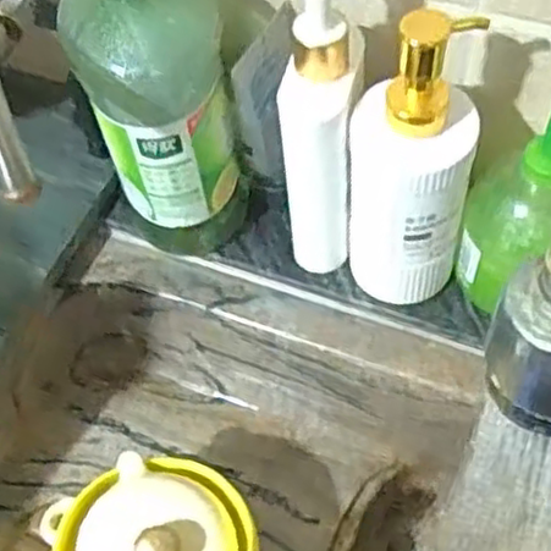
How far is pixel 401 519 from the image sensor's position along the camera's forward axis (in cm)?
65.0

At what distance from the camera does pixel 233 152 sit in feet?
1.91

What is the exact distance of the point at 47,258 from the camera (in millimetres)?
618

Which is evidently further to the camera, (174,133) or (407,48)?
(174,133)

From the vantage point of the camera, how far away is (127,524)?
0.54m

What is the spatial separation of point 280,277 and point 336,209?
0.08 metres

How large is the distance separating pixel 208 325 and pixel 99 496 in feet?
0.51

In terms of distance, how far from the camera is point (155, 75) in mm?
501

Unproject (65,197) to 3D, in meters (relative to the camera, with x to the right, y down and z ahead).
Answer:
(-0.158, -0.058, 0.633)

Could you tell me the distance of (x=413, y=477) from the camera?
0.65m

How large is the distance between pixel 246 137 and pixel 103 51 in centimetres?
11.6

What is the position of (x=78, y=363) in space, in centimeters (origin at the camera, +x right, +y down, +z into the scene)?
(-16.4, 7.4, 69.1)

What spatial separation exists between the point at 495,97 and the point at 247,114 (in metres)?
0.16

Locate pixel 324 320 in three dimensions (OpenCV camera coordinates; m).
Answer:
(0.036, 0.034, 0.610)

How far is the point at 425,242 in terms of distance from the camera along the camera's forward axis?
531mm

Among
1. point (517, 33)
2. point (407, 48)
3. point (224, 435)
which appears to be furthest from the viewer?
point (224, 435)

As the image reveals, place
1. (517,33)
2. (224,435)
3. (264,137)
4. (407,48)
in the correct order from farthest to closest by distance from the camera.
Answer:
(224,435), (264,137), (517,33), (407,48)

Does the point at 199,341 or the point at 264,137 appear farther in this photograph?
the point at 199,341

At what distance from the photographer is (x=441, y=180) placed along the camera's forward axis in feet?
1.60

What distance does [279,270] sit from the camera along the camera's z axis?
62.6 cm

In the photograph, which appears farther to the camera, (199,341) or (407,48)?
(199,341)

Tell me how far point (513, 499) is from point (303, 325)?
224 millimetres

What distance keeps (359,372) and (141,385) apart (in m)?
0.19
